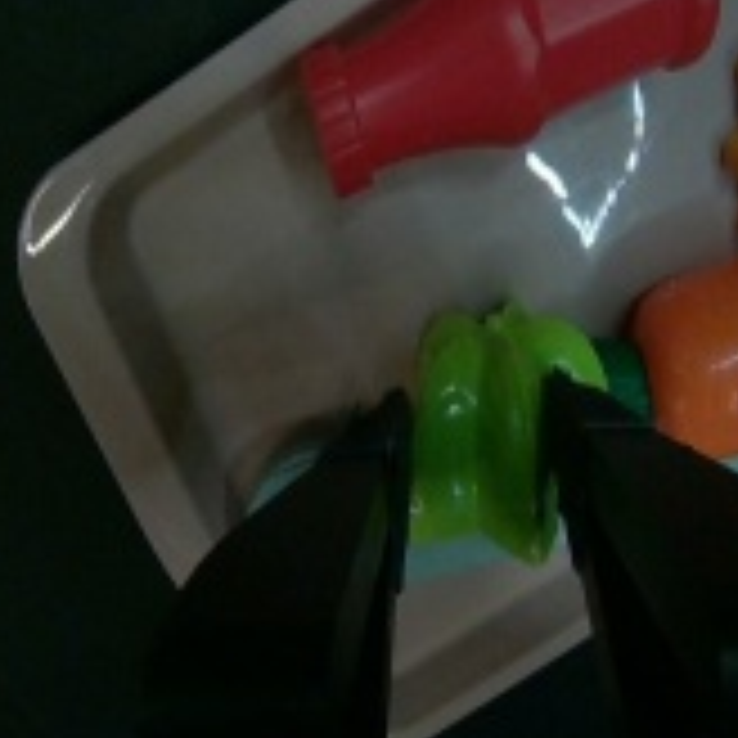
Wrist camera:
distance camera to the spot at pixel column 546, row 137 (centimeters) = 16
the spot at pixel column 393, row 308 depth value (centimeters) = 17
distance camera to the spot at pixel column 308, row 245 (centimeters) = 16
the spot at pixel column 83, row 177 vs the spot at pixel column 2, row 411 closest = spot at pixel column 83, row 177
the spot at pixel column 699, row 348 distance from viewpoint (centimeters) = 15
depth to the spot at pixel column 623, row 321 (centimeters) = 18
